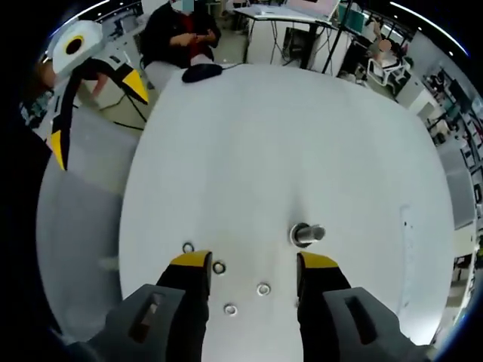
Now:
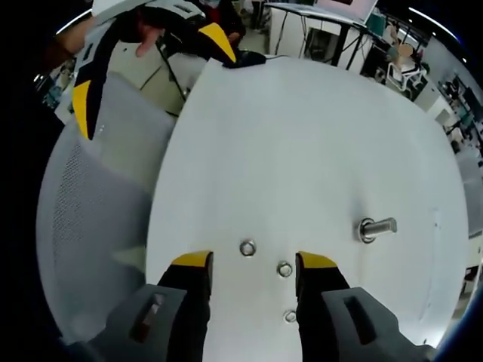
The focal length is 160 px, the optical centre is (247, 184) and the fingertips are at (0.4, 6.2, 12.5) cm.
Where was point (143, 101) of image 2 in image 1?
[106, 125]
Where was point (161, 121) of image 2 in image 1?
[125, 140]
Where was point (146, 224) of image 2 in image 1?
[119, 230]
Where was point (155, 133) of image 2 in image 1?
[121, 150]
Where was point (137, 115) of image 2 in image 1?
[105, 137]
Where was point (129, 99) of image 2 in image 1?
[95, 125]
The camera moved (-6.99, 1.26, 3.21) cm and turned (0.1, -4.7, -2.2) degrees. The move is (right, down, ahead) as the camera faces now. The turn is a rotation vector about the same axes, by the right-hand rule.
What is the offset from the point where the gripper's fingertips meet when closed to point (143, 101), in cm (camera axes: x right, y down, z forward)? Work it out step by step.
Same point in image 1: (106, 125)
Lens distortion: too large to triangulate
Depth by eye: about 19.2 cm
Right of the camera: about -16.8 cm
Down from the camera: about -13.4 cm
Offset = (right, down, depth) - fingertips = (-16.8, -13.4, 19.2) - (0.4, 6.2, 12.5) = (-17.2, -19.6, 6.7) cm
If I closed now, would that point be between the fingertips? no
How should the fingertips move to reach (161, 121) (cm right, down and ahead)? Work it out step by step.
Same point in image 1: (125, 140)
Lens distortion: too large to triangulate
Depth by eye: about 23.7 cm
Right of the camera: about -15.0 cm
Down from the camera: about -11.0 cm
Offset = (right, down, depth) - fingertips = (-15.0, -11.0, 23.7) - (0.4, 6.2, 12.5) = (-15.4, -17.2, 11.2) cm
If I closed now, would that point be between the fingertips? no
